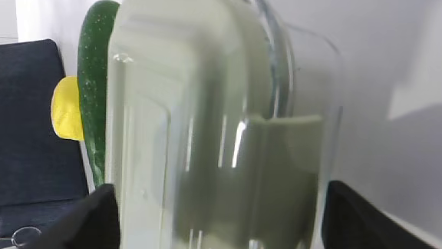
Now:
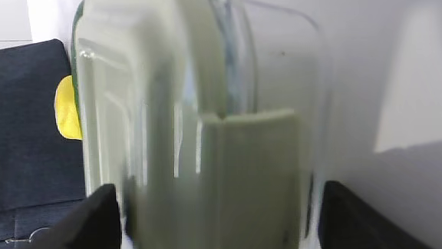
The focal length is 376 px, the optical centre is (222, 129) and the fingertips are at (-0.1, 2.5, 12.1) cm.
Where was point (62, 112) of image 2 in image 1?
[59, 112]
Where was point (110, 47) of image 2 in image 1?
[152, 53]
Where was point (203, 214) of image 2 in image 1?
[244, 196]
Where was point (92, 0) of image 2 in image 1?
[130, 10]
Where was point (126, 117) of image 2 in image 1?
[165, 118]
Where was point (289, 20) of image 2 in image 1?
[312, 41]
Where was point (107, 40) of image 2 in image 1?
[148, 47]
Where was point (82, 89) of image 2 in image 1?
[112, 90]
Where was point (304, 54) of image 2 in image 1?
[317, 70]
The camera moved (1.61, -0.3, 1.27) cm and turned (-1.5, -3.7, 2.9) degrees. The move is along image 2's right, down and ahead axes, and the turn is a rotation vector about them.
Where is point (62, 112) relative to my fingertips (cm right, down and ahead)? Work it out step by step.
Match in image 1: (59, 112)
Lens distortion: small
With the camera's turn undone = (59, 112) rotated by (1.5, 3.7, -2.9) degrees = (86, 110)
Parallax in x = 86 − 62 = 24 px
Pixels from centre = 86 − 222 = -136 px
Depth = (focal length × move right − pixels from centre × move ahead) / parallax = (376 × 1.61 − (-136) × 1.27) / 24 = (605.36 − (-172.72)) / 24 = 778.08 / 24 = 32.4 cm
Right of the camera = (x − centre x) × depth / focal length = (62 − 222) × 32.4 / 376 = -13.8 cm
Down from the camera = (y − centre y) × depth / focal length = (112 − 129) × 32.4 / 376 = -1.5 cm
Offset = (right, down, depth) − fingertips = (-13.8, -1.5, 32.4) − (-0.1, 2.5, 12.1) = (-13.7, -4.0, 20.3) cm
Between the fingers? no
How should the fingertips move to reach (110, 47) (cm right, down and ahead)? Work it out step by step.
Match in image 1: (152, 53)
Lens distortion: small
With the camera's turn undone = (152, 53) rotated by (1.5, 3.7, -2.9) degrees = (173, 47)
Parallax in x = 173 − 110 = 63 px
Pixels from centre = 173 − 222 = -49 px
Depth = (focal length × move right − pixels from centre × move ahead) / parallax = (376 × 1.61 − (-49) × 1.27) / 63 = (605.36 − (-62.23)) / 63 = 667.59 / 63 = 10.6 cm
Right of the camera = (x − centre x) × depth / focal length = (110 − 222) × 10.6 / 376 = -3.2 cm
Down from the camera = (y − centre y) × depth / focal length = (47 − 129) × 10.6 / 376 = -2.3 cm
Offset = (right, down, depth) − fingertips = (-3.2, -2.3, 10.6) − (-0.1, 2.5, 12.1) = (-3.1, -4.8, -1.5) cm
Between the fingers? no
